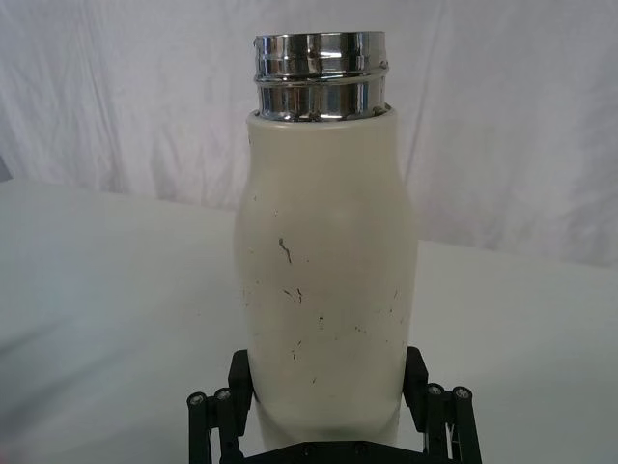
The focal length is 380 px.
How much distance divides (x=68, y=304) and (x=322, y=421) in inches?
13.07

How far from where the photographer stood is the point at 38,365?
29.9 centimetres

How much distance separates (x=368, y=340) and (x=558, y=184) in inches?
16.61

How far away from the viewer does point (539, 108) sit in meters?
0.417

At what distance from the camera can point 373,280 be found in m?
0.124

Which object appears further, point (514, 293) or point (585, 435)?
point (514, 293)

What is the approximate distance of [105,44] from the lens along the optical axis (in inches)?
23.47

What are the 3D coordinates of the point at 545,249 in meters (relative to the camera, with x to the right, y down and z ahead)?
(0.297, 0.015, 0.481)

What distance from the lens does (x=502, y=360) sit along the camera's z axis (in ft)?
0.959

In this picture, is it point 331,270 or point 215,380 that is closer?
point 331,270

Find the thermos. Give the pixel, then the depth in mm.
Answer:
(326, 281), 121 mm

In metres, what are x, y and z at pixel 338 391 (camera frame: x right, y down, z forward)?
(0.010, 0.056, 0.140)

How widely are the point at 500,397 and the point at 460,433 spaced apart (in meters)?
0.152

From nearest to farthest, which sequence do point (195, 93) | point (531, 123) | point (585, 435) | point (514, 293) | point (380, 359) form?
point (380, 359) < point (585, 435) < point (514, 293) < point (531, 123) < point (195, 93)

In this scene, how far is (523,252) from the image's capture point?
49.3cm

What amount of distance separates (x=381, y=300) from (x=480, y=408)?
18.0 cm

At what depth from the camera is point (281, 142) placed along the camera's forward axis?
112 millimetres

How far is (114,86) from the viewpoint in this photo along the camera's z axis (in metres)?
0.624
